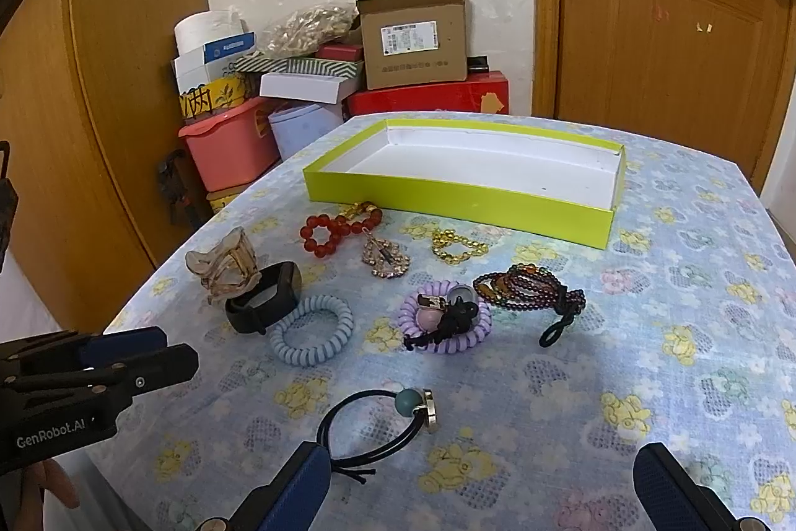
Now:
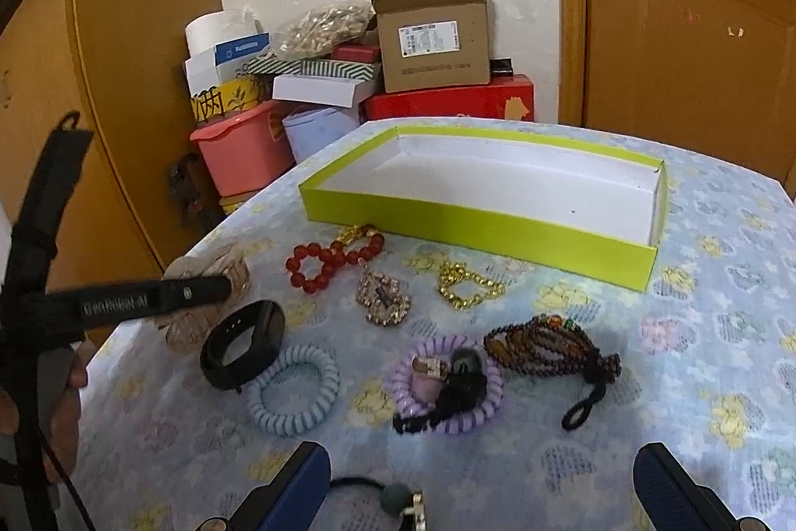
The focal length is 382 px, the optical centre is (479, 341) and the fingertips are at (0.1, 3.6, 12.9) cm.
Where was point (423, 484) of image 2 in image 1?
[430, 388]
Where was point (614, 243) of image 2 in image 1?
[579, 208]
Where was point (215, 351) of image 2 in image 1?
[240, 302]
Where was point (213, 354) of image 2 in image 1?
[238, 303]
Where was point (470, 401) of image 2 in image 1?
[465, 326]
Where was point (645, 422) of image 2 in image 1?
[607, 344]
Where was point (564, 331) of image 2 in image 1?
[538, 276]
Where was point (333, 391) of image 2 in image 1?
[349, 327]
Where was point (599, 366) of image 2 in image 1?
[567, 299]
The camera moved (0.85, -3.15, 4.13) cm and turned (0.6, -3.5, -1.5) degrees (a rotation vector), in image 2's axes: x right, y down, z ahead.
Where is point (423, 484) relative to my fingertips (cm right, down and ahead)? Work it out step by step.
Same point in image 1: (430, 388)
Lens distortion: too large to triangulate
Depth ≈ 14.7 cm
Right of the camera ≈ -2.3 cm
Down from the camera ≈ 5.8 cm
From the fingertips = (right, down, depth) - fingertips = (-2.3, 5.8, 14.7) - (0.1, 3.6, 12.9) = (-2.4, 2.2, 1.8) cm
Between the fingers? no
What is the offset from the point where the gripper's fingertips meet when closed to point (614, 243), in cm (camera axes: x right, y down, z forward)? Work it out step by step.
Same point in image 1: (579, 208)
Lens distortion: too large to triangulate
Depth ≈ 20.0 cm
Right of the camera ≈ 7.6 cm
Down from the camera ≈ -5.5 cm
From the fingertips = (right, down, depth) - fingertips = (7.6, -5.5, 20.0) - (0.1, 3.6, 12.9) = (7.5, -9.1, 7.1) cm
Between the fingers? no
